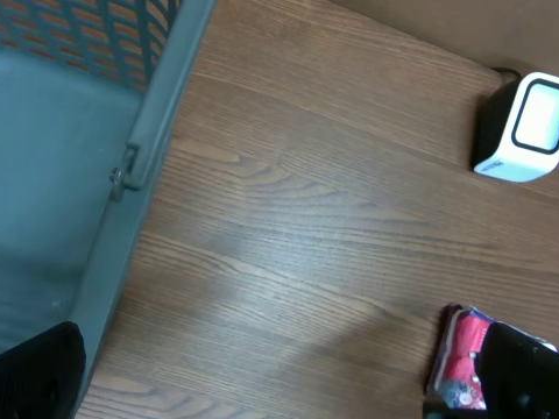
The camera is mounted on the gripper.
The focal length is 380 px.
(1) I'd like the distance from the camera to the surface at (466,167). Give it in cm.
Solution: It's roughly 53.3 cm from the lens.
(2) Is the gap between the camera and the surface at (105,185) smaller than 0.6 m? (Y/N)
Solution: Y
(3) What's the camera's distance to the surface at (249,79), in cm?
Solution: 49.1 cm or so.
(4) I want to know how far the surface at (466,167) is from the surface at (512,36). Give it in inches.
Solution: ~7.1 in
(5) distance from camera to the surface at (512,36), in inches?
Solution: I'd say 19.8 in.
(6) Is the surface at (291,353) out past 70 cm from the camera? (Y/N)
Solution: N
